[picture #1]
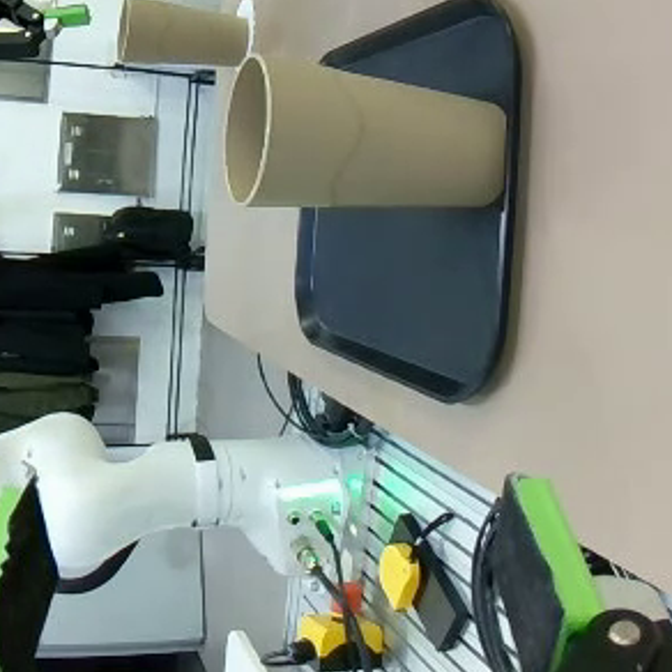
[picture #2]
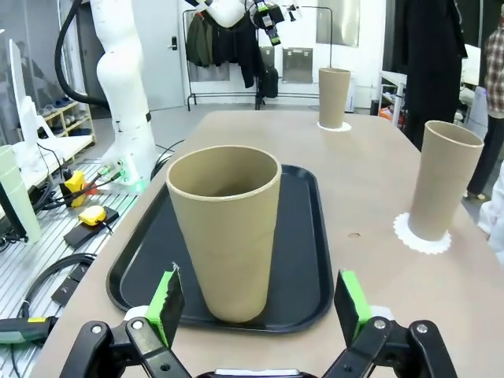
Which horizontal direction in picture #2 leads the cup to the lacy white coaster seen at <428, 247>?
right
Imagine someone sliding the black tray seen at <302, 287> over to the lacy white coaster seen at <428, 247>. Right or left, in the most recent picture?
right
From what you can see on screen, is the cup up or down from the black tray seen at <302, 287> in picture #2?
up
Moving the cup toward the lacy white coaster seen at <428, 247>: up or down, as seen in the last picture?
down
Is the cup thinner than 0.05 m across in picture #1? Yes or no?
no
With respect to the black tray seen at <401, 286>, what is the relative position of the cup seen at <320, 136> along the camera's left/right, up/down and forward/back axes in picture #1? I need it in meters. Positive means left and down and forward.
+0.075, -0.083, -0.182
